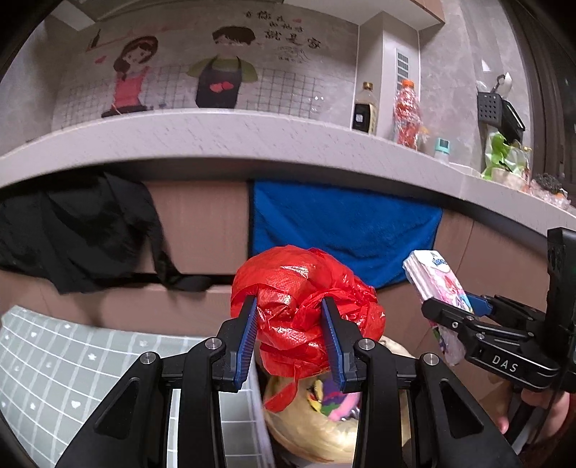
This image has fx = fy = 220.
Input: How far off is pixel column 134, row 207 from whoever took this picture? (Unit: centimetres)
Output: 21.0 cm
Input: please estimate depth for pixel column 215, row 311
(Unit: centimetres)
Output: 31.6 cm
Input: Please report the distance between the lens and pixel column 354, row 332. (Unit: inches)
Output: 3.3 in
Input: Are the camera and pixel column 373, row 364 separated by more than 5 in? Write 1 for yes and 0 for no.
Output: 0
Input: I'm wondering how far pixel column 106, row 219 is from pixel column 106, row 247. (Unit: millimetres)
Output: 43 mm
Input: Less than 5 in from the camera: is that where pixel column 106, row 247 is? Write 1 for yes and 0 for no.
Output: 0
